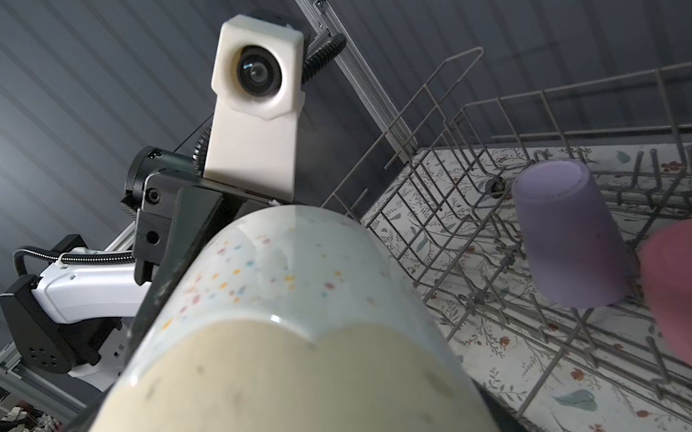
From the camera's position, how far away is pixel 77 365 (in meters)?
0.340

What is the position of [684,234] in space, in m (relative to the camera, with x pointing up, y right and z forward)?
(-0.012, 0.234, 0.271)

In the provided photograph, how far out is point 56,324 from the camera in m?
0.309

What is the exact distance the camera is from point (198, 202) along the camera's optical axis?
13.7 cm

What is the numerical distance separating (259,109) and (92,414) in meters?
0.115

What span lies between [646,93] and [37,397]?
3.884 ft

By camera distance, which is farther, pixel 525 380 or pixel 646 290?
pixel 525 380

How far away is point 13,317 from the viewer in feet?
0.935

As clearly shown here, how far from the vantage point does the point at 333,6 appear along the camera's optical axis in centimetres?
78.8

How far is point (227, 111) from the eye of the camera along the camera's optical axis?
143 millimetres

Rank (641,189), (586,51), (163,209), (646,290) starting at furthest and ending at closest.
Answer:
(586,51) > (641,189) > (646,290) > (163,209)

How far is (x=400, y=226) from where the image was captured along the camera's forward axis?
2.432 feet

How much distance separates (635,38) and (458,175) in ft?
1.067

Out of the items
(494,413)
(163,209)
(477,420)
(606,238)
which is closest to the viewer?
(477,420)

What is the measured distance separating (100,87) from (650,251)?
842 millimetres

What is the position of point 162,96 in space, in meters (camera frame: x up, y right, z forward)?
(0.247, -0.406, 0.663)

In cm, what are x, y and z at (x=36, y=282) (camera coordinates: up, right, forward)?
(-6.3, -31.0, 28.4)

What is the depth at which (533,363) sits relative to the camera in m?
0.412

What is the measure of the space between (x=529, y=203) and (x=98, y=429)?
0.353 meters

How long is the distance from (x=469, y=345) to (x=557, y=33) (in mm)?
444

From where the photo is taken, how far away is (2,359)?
0.561 meters

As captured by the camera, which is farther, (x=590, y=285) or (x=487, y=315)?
(x=487, y=315)

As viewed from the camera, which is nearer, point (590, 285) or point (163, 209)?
point (163, 209)
